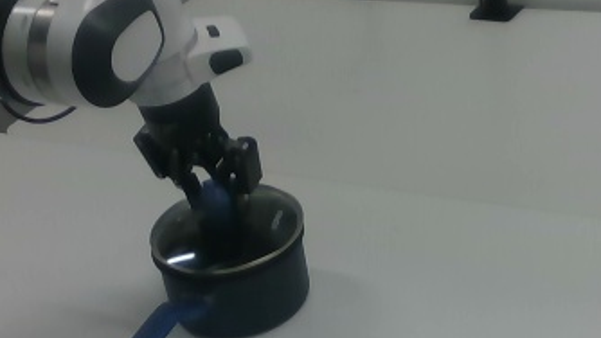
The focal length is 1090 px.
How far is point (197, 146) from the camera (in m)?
1.107
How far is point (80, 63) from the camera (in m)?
0.897
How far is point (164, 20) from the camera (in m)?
0.986
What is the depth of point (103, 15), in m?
0.906
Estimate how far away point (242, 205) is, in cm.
115.9
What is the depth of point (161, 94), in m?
1.028
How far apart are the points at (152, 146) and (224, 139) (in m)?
0.093
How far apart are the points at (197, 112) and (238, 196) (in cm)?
12.1
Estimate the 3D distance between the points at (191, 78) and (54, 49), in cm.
16.2
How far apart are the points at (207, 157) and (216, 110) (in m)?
0.051
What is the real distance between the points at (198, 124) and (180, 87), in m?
0.053
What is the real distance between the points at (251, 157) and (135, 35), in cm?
22.0
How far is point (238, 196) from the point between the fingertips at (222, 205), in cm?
4.7
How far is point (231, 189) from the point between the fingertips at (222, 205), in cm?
5.9
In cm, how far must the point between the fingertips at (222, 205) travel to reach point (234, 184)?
6.3
